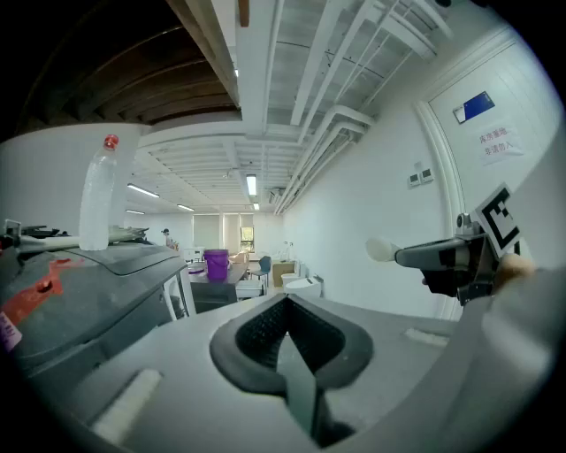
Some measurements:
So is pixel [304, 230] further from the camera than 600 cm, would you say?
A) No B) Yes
A) No
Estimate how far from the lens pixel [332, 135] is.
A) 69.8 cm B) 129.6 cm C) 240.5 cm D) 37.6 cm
B) 129.6 cm
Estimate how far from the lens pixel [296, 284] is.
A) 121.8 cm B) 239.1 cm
B) 239.1 cm
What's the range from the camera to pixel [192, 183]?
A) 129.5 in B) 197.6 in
A) 129.5 in
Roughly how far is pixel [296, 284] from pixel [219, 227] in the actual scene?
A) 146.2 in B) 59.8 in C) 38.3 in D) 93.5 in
A) 146.2 in
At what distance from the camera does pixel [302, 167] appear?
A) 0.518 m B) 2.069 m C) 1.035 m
B) 2.069 m
